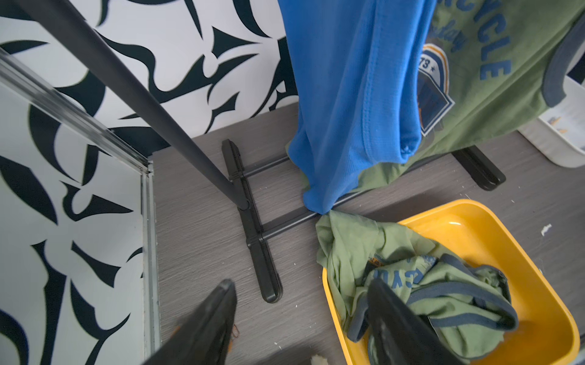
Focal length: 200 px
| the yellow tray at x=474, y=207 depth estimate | 40.6cm |
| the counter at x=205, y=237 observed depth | 48.6cm |
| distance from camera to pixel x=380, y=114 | 12.9cm |
